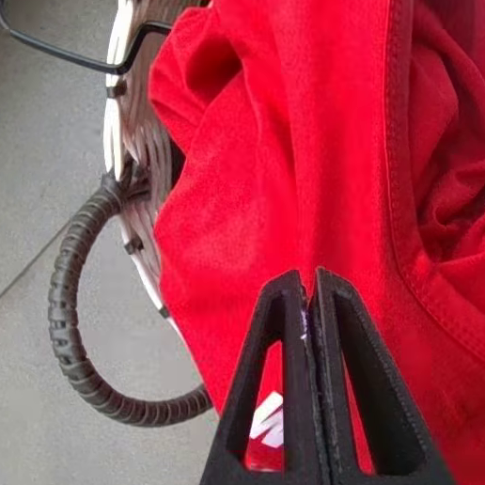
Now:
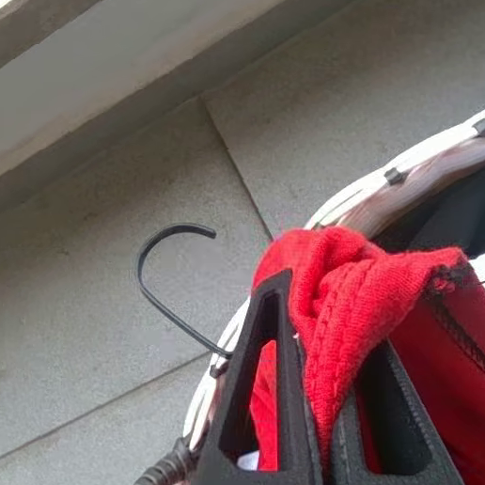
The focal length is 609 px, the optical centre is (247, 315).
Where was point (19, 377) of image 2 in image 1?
out of view
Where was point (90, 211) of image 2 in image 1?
out of view
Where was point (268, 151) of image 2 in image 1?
out of view
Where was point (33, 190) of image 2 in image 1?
out of view
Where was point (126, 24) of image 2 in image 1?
out of view
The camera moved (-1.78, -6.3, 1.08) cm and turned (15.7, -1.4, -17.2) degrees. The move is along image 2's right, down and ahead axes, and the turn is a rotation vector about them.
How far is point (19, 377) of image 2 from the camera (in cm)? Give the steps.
In image 1: out of view, so can't triangulate
Depth ≈ 67.4 cm
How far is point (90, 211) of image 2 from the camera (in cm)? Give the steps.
In image 1: out of view, so can't triangulate
Depth ≈ 64.3 cm
